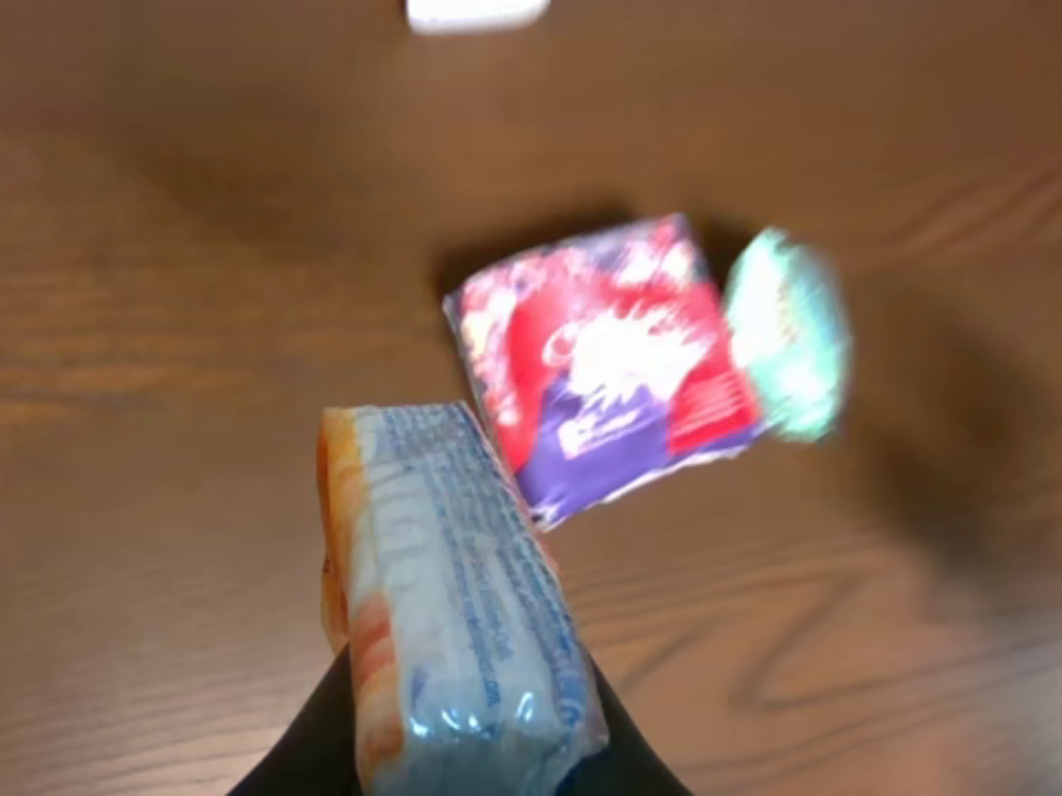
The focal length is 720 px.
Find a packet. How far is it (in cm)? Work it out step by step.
Location: (613, 396)
Edge pixels: (556, 244), (649, 481)
Apparent span = √((649 - 556)² + (481 - 244)²) = 255 px
Real span ≈ 12.2 cm
Distance from the camera = focal length × real span / apparent span = 720 × 12.2 / 255 = 34.4 cm
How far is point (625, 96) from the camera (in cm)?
42.8
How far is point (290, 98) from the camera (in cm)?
37.9
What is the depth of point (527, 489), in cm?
33.3
